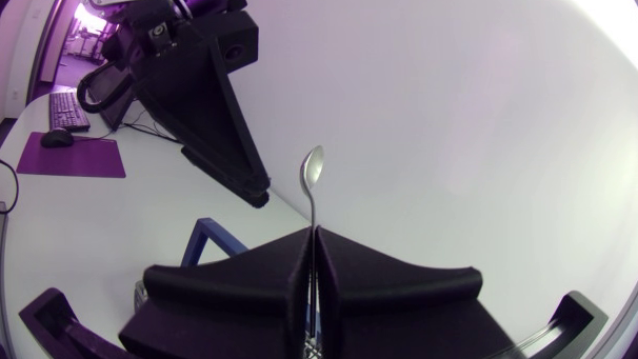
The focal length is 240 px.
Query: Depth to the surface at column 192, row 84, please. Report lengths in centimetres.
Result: 11.0 centimetres
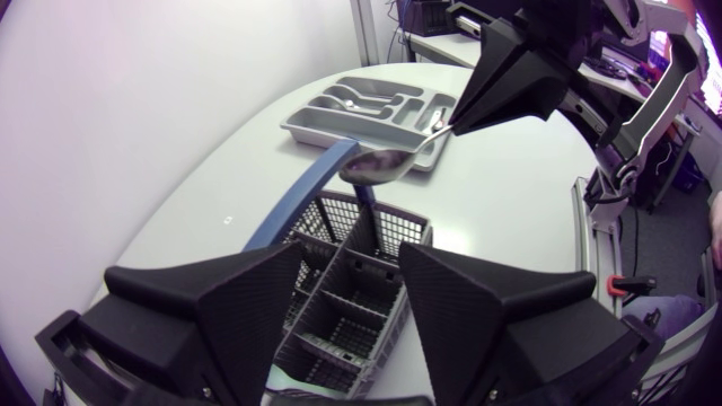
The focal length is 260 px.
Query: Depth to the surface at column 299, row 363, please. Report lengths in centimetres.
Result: 21.4 centimetres
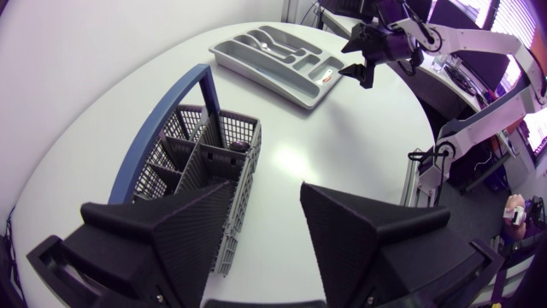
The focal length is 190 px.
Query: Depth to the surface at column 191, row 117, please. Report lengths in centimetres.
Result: 31.2 centimetres
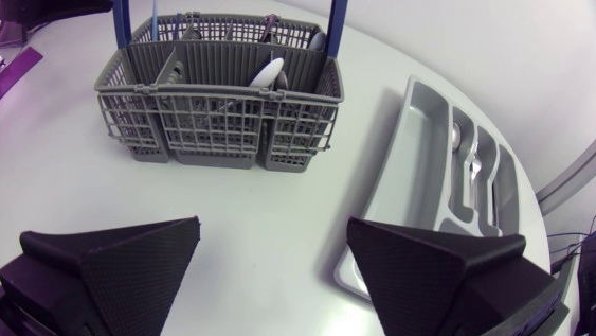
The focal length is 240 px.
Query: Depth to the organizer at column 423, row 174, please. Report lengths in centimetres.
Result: 32.1 centimetres
